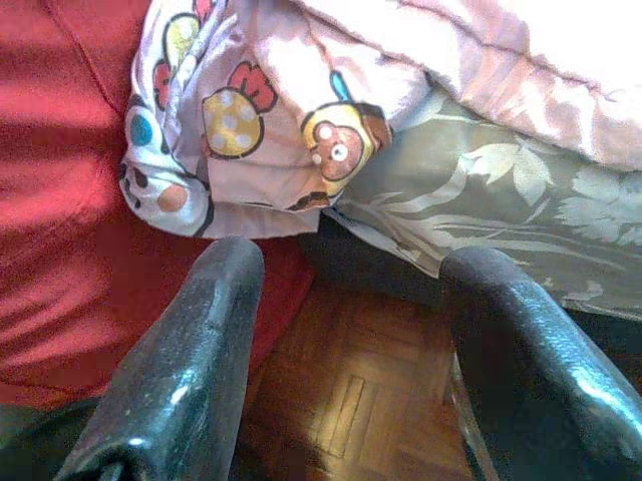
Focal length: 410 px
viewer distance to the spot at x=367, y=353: 70.5 cm
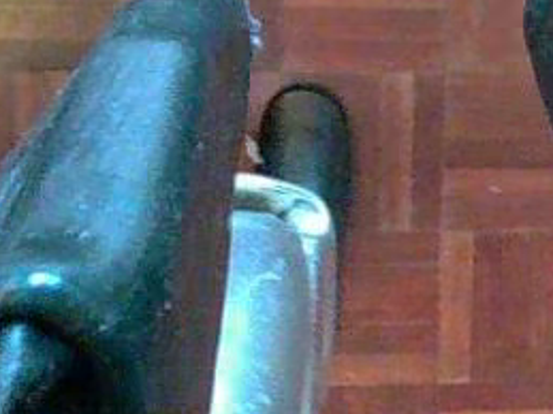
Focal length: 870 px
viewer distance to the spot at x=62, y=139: 6.4 cm
